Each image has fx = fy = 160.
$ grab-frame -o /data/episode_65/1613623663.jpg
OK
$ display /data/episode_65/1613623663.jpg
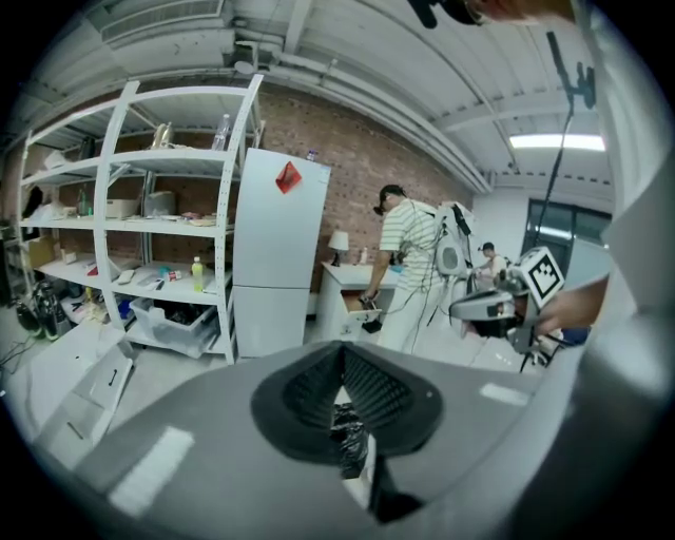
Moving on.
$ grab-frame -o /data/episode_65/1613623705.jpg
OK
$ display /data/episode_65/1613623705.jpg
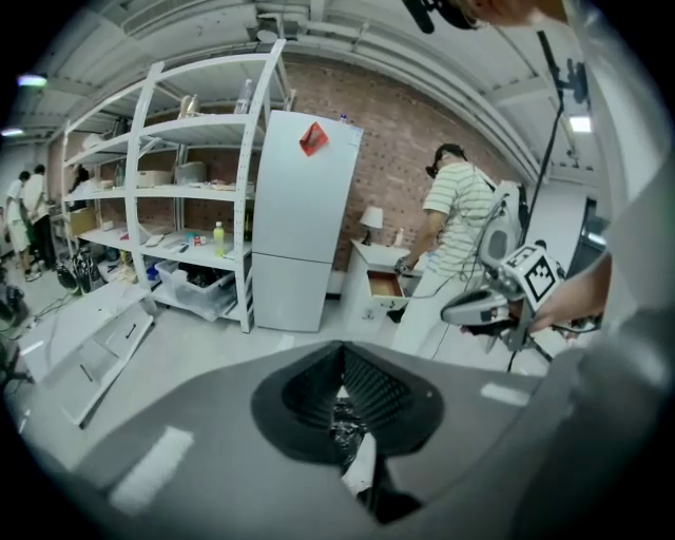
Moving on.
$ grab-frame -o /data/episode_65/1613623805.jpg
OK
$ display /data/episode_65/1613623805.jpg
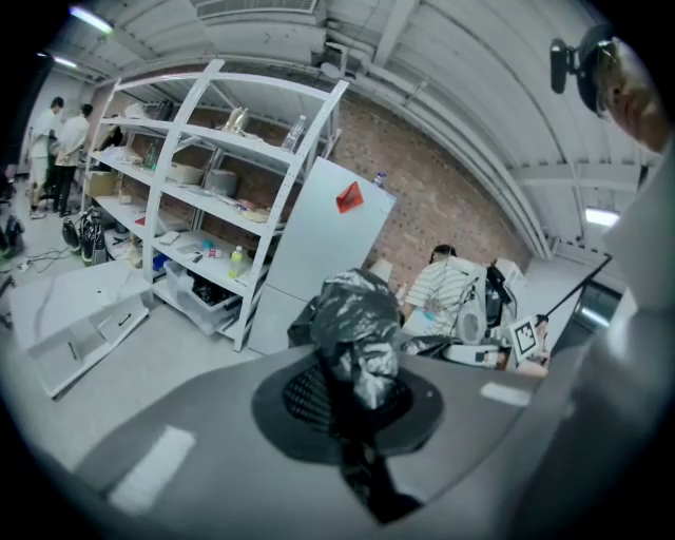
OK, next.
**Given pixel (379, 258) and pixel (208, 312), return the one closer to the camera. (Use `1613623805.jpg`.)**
Pixel (208, 312)

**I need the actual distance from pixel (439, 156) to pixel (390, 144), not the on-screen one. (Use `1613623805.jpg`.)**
About 24.0 inches

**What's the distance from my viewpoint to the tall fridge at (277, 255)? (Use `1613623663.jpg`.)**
About 38.7 inches

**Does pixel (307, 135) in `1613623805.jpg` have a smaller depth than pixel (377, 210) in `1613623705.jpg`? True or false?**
True

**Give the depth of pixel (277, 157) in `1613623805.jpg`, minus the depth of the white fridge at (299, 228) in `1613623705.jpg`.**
-8.0 inches

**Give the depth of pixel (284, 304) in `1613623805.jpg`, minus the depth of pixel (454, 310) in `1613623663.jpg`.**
32.5 inches

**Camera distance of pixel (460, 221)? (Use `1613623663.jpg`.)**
About 30.1 inches

